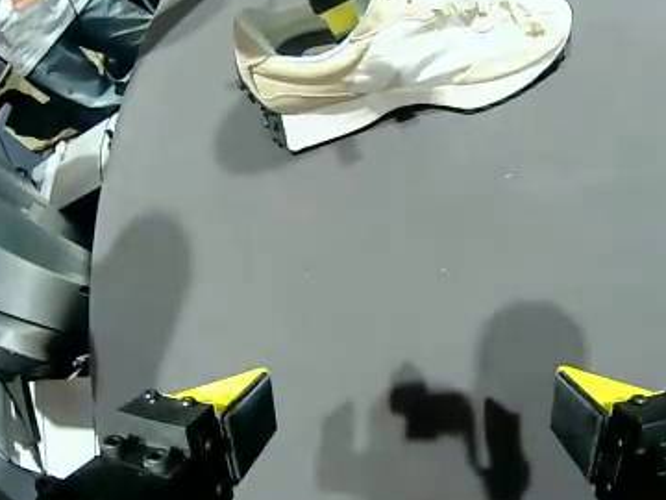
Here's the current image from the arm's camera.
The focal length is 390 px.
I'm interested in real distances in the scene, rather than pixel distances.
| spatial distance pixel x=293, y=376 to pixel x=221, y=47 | 0.39 m |
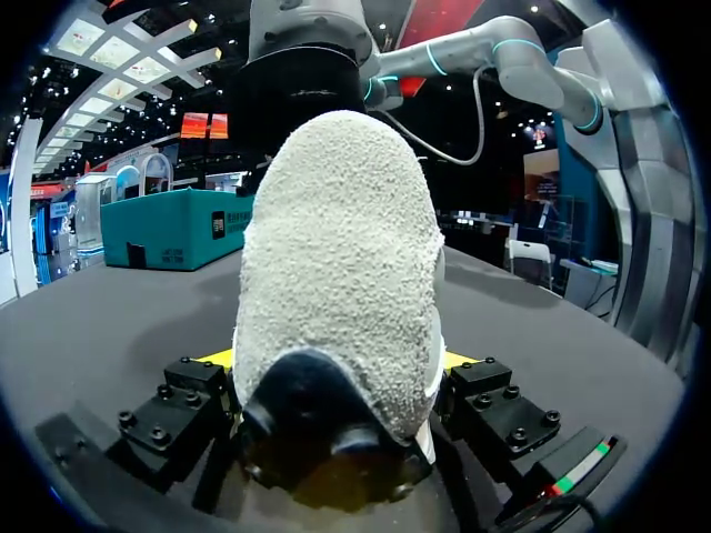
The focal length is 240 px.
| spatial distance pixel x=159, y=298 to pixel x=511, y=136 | 4.76 m |
